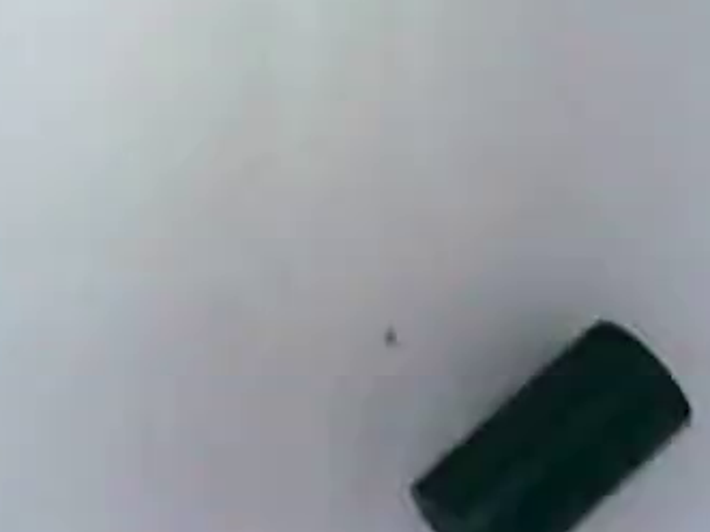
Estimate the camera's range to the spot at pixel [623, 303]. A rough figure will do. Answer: It's 28cm away.
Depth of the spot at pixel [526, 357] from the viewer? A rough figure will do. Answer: That's 28cm.
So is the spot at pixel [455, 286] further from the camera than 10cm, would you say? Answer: yes
